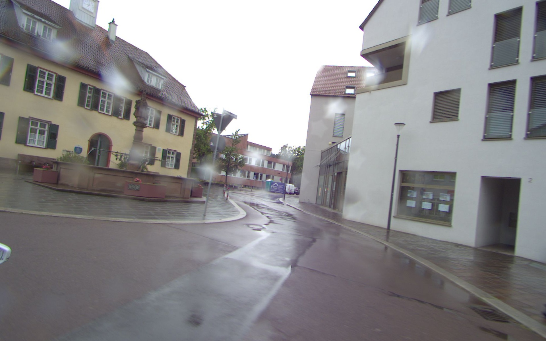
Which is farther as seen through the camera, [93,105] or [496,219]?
[93,105]

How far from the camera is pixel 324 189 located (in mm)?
25273

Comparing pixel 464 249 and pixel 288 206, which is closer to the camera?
pixel 464 249

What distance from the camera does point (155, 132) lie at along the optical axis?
24.3m

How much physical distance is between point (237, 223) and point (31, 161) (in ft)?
51.7

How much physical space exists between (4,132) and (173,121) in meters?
14.7

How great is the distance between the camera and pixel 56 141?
18.2 metres

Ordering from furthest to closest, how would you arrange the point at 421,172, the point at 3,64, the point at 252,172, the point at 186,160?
the point at 252,172 → the point at 186,160 → the point at 3,64 → the point at 421,172

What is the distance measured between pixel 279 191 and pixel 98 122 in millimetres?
34918

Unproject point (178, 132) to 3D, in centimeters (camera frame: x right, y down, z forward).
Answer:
(-905, -413, 2640)

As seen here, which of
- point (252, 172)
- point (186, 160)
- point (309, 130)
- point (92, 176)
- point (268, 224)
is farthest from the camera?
point (252, 172)

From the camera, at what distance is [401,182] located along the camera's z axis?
14.2 m

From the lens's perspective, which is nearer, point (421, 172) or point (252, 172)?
point (421, 172)

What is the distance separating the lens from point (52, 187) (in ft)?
37.9

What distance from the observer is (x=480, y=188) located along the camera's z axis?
453 inches

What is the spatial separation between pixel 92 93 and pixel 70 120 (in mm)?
2445

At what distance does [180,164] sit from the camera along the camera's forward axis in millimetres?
26637

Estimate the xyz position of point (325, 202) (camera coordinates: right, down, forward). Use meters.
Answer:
(4.50, 2.10, 24.84)

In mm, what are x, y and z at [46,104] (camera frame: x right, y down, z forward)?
(-14049, -4402, 17341)

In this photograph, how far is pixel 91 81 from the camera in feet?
64.6

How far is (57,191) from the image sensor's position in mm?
9972

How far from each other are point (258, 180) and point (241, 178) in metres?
5.25

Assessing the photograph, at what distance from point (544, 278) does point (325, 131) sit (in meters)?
21.0
